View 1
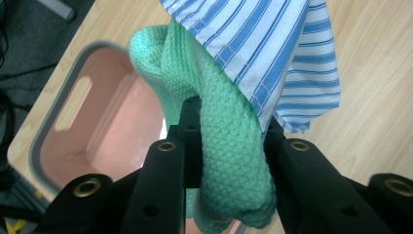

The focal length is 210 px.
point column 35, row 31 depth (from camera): 122.9 centimetres
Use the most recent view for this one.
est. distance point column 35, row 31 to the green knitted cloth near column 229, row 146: 161.9 centimetres
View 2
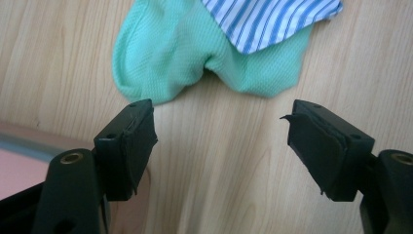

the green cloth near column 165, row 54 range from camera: 18.1 centimetres
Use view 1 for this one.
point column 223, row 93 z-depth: 8.0 centimetres
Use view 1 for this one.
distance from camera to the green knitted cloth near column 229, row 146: 7.5 centimetres
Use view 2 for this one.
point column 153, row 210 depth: 19.4 centimetres
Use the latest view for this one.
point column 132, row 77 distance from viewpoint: 19.8 centimetres
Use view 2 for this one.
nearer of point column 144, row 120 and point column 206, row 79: point column 144, row 120
